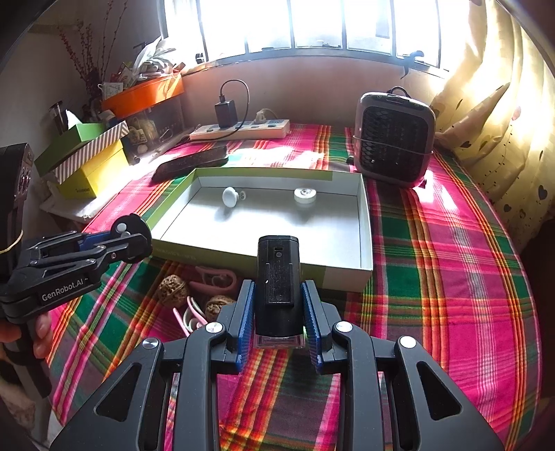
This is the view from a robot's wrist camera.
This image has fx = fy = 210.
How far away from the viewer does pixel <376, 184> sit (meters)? approximately 0.290 m
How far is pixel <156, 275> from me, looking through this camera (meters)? approximately 0.209 m
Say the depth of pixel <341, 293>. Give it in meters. approximately 0.177 m
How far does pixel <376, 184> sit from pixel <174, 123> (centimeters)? approximately 63.3 cm
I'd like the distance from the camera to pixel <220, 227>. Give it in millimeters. approximately 252 mm
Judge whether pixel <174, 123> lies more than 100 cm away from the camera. no
